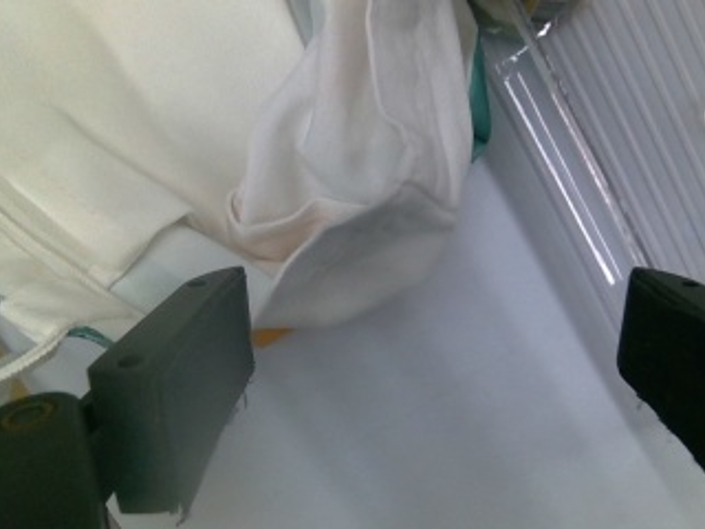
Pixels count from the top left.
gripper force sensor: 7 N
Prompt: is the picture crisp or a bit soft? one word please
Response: soft

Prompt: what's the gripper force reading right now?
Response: 7 newtons

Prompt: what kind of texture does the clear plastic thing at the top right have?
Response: it has straight parallel ridges running along it.

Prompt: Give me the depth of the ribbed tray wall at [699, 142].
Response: 195 millimetres.

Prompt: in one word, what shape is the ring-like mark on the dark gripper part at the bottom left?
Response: round

